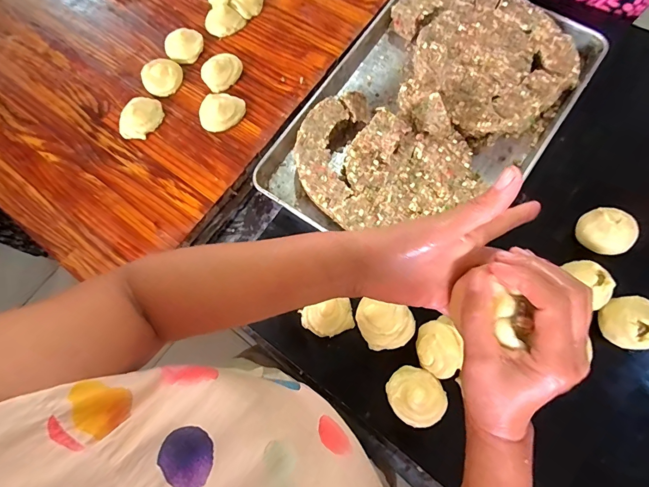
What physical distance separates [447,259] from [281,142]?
49.4 centimetres

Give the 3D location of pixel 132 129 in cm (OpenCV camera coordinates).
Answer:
(-38.1, -22.5, 73.0)

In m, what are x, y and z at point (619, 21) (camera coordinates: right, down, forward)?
(0.658, -0.494, 0.821)

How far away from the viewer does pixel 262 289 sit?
0.951ft

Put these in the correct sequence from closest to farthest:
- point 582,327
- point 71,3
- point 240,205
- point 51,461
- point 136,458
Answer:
point 51,461 → point 136,458 → point 582,327 → point 240,205 → point 71,3

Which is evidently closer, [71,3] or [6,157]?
[6,157]

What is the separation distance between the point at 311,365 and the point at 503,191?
0.48 m

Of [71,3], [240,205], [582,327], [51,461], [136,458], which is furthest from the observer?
[71,3]

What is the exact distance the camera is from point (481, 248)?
0.28m

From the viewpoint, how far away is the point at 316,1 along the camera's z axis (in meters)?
0.80

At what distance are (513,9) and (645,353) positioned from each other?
0.64 metres

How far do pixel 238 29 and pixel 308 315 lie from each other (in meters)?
0.62

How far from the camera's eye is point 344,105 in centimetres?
68.6

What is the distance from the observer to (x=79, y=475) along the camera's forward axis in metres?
0.18

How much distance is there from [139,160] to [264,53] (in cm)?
33.6

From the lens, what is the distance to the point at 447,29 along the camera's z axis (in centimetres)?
70.2

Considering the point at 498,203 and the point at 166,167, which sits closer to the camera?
the point at 498,203

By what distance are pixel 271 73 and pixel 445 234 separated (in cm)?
63.9

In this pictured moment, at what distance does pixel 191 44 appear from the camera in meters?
0.77

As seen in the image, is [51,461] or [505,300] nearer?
[51,461]

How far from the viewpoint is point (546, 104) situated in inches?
25.87

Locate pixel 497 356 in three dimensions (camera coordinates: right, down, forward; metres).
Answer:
(0.117, 0.076, 0.248)

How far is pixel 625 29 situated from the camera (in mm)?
817
